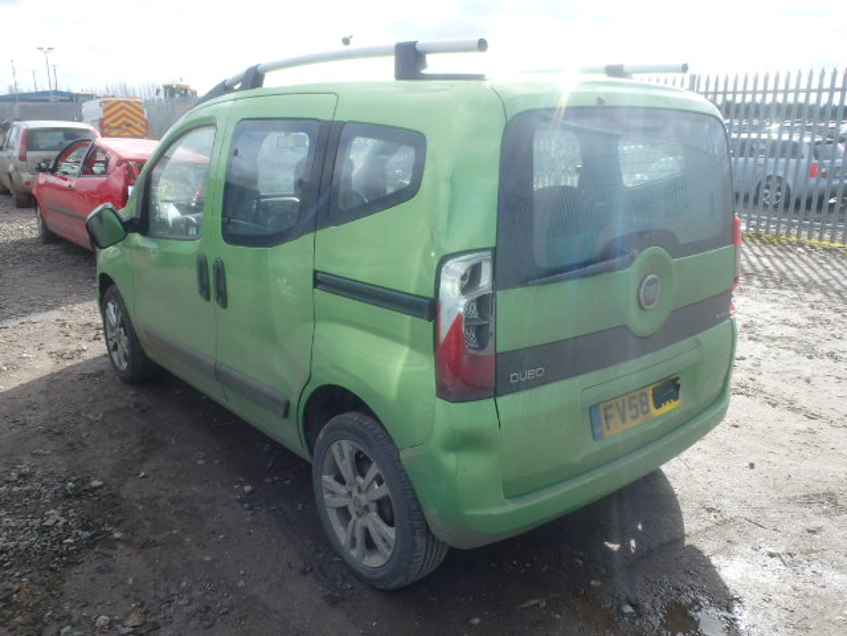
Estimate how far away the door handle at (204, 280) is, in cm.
287.3
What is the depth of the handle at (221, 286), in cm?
275.0
